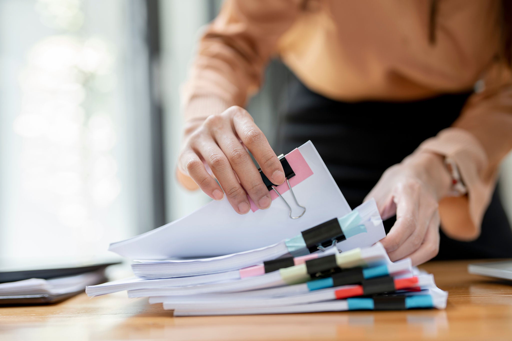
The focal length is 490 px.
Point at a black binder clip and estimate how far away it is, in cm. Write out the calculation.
Location: (287, 176)
Endpoints: (277, 156), (297, 217)
Size in the image = sqrt((297 - 277)^2 + (217 - 156)^2) = 64 px
Physical size ≈ 5.9 cm
Depth = focal length * physical size / size in the image = 490 * 5.9 / 64 = 45.2 cm
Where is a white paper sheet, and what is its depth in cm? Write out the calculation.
Location: (248, 227)
Endpoints: (111, 249), (344, 198)
Size in the image = sqrt((344 - 111)^2 + (249 - 198)^2) = 239 px
Physical size ≈ 21.9 cm
Depth = focal length * physical size / size in the image = 490 * 21.9 / 239 = 44.9 cm
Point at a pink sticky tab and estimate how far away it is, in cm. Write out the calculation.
Location: (294, 180)
Endpoints: (255, 211), (304, 159)
Size in the image = sqrt((304 - 255)^2 + (211 - 159)^2) = 71 px
Physical size ≈ 6.5 cm
Depth = focal length * physical size / size in the image = 490 * 6.5 / 71 = 44.9 cm
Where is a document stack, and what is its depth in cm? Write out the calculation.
Location: (283, 267)
Endpoints: (86, 290), (431, 275)
Size in the image = sqrt((431 - 86)^2 + (290 - 275)^2) = 345 px
Physical size ≈ 29.1 cm
Depth = focal length * physical size / size in the image = 490 * 29.1 / 345 = 41.3 cm
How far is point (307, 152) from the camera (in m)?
0.433
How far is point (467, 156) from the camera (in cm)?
64.3
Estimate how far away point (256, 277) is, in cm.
39.4
